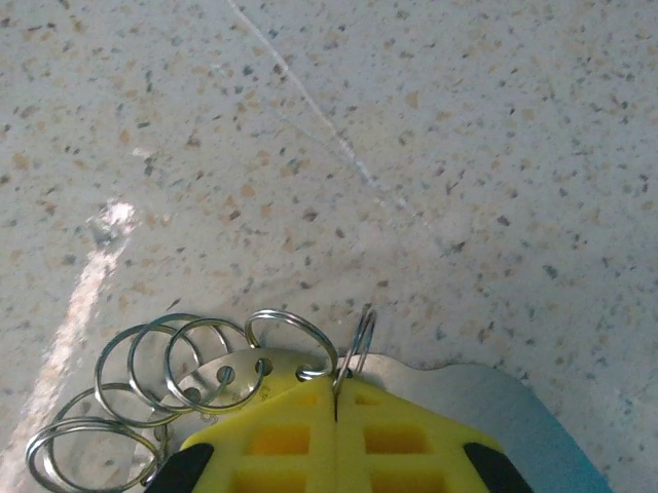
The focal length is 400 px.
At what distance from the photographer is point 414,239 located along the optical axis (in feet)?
0.356

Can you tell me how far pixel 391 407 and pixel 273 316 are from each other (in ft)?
0.126

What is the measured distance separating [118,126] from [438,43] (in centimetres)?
9.4

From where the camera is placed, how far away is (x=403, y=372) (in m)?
0.100

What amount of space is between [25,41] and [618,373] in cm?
18.3

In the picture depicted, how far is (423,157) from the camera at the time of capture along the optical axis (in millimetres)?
113

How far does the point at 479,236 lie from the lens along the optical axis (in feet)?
0.362

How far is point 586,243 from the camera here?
11.3cm

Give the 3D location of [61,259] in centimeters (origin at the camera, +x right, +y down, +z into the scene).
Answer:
(-6.7, 0.2, 9.9)

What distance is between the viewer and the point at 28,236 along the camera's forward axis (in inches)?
3.89

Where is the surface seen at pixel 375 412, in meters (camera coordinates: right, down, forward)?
(0.008, 0.030, 0.073)

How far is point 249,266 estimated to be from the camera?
0.103 m

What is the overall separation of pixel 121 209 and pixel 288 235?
0.043 m

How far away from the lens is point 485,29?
0.402 feet
